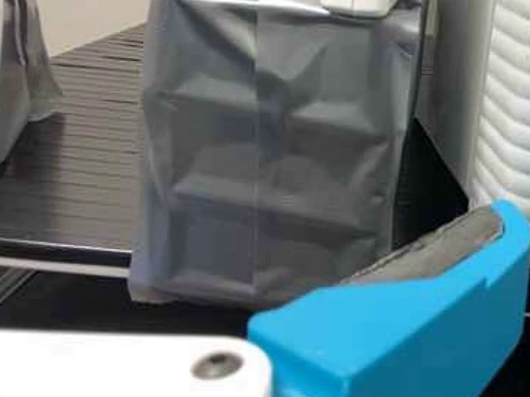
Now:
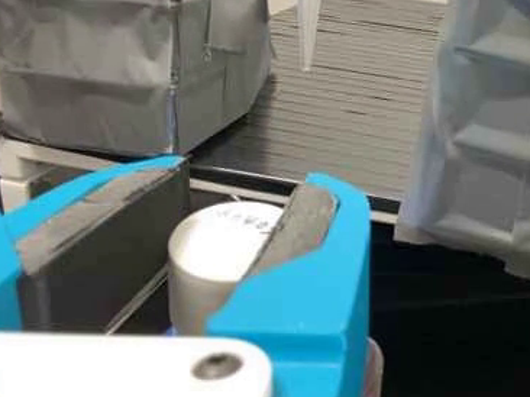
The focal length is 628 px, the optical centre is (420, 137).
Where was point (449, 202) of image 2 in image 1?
[181, 256]
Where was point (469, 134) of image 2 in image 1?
[189, 183]
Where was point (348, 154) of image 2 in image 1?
[110, 203]
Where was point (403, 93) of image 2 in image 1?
hidden
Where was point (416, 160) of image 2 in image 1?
[140, 214]
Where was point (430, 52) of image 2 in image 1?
hidden
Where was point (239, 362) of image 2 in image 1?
on the gripper
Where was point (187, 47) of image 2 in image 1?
out of view
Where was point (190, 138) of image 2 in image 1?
out of view
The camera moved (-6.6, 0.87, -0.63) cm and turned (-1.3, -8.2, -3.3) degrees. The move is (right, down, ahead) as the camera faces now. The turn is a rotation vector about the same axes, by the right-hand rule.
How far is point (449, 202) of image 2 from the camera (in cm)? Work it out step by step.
In image 1: (181, 256)
Lens distortion: small
Corrected for the turn = (181, 256) rotated by (1.3, 8.2, 3.3) degrees = (274, 226)
Disparity in x = 274 - 449 = -175 px
Pixels from centre = 274 - 420 = -146 px
Depth = (focal length · move right - pixels from centre · move ahead) / disparity = (628 · (-6.6) - (-146) · (-0.63)) / (-175) = (-4144.8 - 91.98) / (-175) = -4236.78 / (-175) = 24.2 cm
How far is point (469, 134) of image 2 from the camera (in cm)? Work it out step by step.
In image 1: (189, 183)
Lens distortion: small
Corrected for the turn = (189, 183) rotated by (1.3, 8.2, 3.3) degrees = (285, 157)
Disparity in x = 285 - 469 = -184 px
Pixels from centre = 285 - 420 = -135 px
Depth = (focal length · move right - pixels from centre · move ahead) / disparity = (628 · (-6.6) - (-135) · (-0.63)) / (-184) = (-4144.8 - 85.05) / (-184) = -4229.85 / (-184) = 23.0 cm
